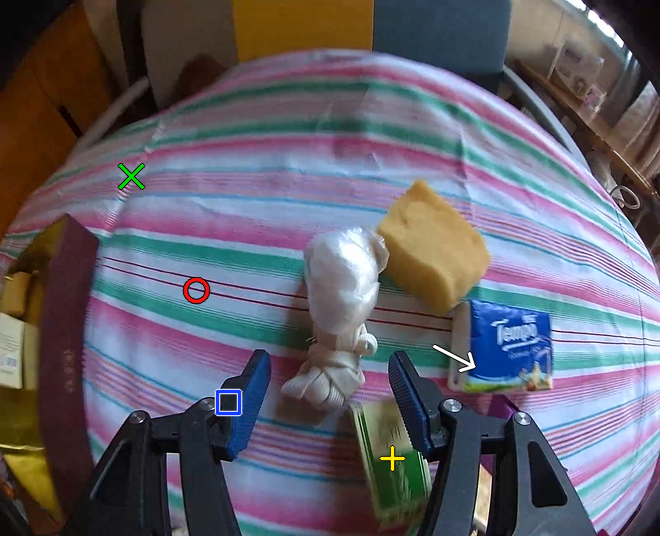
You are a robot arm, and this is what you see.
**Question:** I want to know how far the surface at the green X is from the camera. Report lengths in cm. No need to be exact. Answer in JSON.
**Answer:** {"answer_cm": 21}

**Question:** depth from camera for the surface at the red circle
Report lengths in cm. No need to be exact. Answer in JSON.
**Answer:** {"answer_cm": 16}

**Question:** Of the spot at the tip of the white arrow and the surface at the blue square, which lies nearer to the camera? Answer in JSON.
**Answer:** {"answer": "surface at the blue square"}

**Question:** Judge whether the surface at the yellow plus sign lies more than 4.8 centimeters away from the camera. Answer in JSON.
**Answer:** {"answer": true}

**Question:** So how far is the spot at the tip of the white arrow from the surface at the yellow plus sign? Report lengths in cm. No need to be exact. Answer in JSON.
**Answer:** {"answer_cm": 6}

